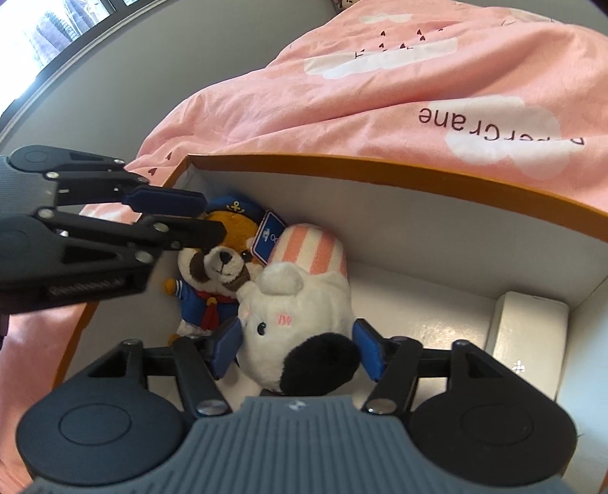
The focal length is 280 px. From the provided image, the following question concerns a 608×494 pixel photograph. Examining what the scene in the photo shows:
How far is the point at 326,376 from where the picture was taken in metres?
0.119

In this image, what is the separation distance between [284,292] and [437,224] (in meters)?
0.089

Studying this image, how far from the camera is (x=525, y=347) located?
125mm

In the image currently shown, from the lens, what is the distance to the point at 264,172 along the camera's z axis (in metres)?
0.173

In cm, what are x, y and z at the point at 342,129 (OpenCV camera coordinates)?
(3.9, -12.0, 27.8)

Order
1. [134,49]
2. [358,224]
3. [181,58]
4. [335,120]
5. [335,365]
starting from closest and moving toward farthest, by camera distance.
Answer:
1. [335,365]
2. [358,224]
3. [335,120]
4. [134,49]
5. [181,58]

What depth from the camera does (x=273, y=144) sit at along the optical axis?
1.013 feet

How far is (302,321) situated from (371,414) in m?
0.088

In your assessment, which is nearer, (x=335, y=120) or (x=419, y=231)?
(x=419, y=231)

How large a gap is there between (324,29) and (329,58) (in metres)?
0.296

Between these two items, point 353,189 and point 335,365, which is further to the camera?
point 353,189

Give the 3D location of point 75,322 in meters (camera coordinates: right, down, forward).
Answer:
(-0.151, 0.049, 0.142)

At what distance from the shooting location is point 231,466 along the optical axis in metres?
0.037

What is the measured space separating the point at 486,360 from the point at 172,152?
422mm

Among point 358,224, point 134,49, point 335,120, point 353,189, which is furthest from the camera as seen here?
point 134,49

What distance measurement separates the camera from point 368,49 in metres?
0.433

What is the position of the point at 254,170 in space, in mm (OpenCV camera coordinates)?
(-31, -49, 176)

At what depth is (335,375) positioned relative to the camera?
120 mm

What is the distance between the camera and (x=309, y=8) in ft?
4.207

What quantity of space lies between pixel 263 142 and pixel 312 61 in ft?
0.593

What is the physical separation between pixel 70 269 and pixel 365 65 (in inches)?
14.34

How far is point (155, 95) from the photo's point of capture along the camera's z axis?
101.6 centimetres

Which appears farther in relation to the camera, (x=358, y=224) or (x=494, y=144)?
(x=494, y=144)
